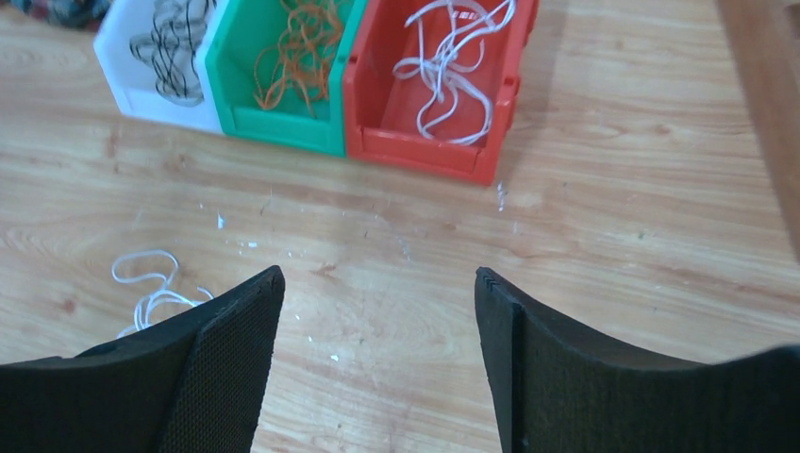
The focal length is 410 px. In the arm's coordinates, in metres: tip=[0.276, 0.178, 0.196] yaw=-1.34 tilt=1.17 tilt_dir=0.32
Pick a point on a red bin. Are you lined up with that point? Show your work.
Red bin: at (384, 99)
Going straight down, the gripper lands at: (435, 315)
Offset right in the image ≈ -0.038 m
Offset up in the image ≈ 0.183 m
Image right, in the arm's axes = (cos(yaw), sin(yaw)) = (cos(-1.34), sin(-1.34)) = (0.229, -0.973)
Image up, in the arm's axes = (-sin(yaw), cos(yaw)) = (0.973, 0.229)
Move = offset right · image right + offset up · image up = -0.038 · (0.229, -0.973) + 0.183 · (0.973, 0.229) = (0.169, 0.079) m
New position = tip + move = (0.276, 0.178) + (0.169, 0.079) = (0.445, 0.257) m
Length of the move = √(0.169² + 0.079²) = 0.187 m
Lined up (within 0.02 m)? 0.187 ≥ 0.02, so no
